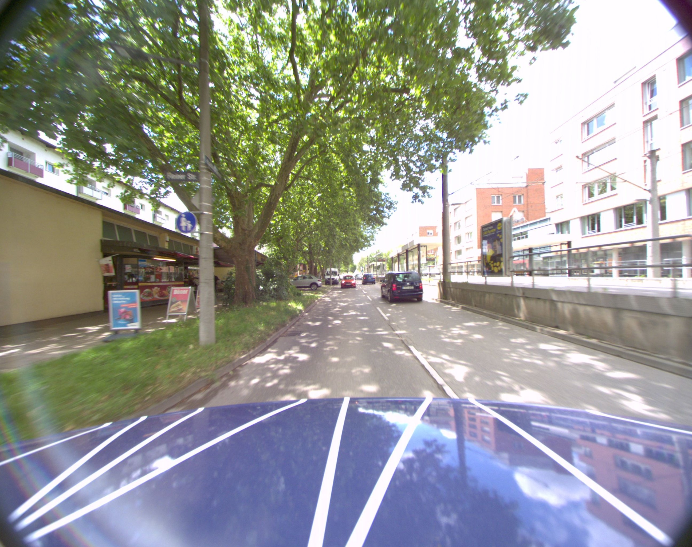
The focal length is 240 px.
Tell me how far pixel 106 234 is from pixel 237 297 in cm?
602

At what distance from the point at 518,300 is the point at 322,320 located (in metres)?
6.24

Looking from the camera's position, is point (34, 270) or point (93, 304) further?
point (93, 304)

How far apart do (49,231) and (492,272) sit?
1414cm

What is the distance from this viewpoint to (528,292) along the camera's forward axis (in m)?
7.35

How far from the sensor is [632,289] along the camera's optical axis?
11.1 m

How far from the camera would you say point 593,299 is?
17.5 ft

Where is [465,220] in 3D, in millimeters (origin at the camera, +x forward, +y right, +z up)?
(43912, 21310, 10056)

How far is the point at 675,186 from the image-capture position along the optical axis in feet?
51.0

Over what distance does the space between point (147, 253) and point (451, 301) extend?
1382 cm

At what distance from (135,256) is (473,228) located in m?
43.9

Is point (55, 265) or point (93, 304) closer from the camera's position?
point (55, 265)

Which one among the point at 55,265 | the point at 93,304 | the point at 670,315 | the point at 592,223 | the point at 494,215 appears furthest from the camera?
the point at 494,215

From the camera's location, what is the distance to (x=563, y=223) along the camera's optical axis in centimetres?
2393

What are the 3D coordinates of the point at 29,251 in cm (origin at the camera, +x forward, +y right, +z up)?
(699, -914, 70)

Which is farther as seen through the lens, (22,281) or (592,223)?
(592,223)

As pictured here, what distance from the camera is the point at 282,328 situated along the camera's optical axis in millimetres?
7096

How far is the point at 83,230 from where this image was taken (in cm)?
871

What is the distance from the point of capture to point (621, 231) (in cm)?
1892

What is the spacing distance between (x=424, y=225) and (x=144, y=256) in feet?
238

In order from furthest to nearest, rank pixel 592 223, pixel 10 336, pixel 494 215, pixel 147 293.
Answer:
pixel 494 215, pixel 592 223, pixel 147 293, pixel 10 336

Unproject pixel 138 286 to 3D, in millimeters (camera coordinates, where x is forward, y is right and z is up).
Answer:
(10751, -9221, -475)

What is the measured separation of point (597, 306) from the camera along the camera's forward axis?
461 cm
